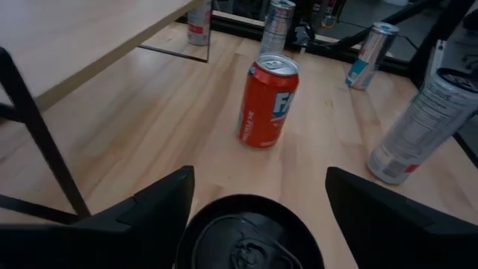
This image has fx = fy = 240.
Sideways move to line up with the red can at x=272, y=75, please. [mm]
Right: 27mm.
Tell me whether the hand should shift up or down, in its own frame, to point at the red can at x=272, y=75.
Up.
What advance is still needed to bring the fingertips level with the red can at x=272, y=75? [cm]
19cm.
